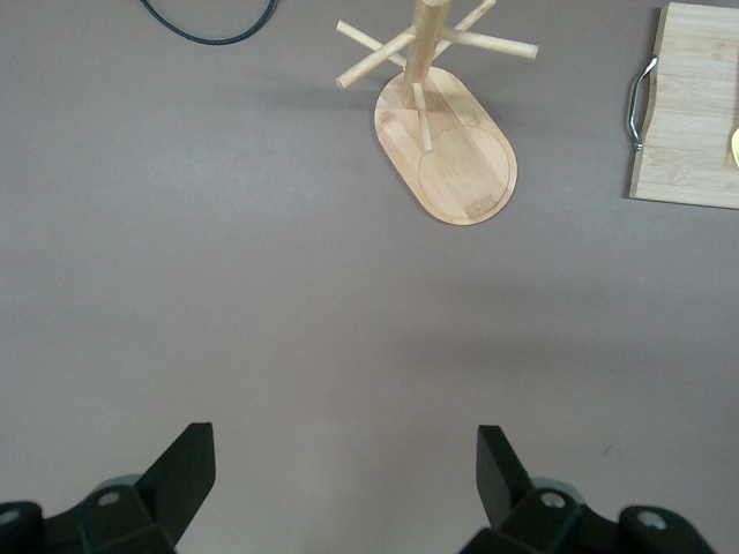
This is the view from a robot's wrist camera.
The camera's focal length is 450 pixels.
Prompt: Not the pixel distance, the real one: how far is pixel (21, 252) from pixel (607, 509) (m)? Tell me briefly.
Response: Somewhere around 0.915 meters.

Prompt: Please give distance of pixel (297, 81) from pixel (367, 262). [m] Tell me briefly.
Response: About 0.255 meters apart.

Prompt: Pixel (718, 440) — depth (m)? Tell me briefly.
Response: Close to 0.639 meters.

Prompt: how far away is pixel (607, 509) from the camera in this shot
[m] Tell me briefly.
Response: That's 0.655 meters.

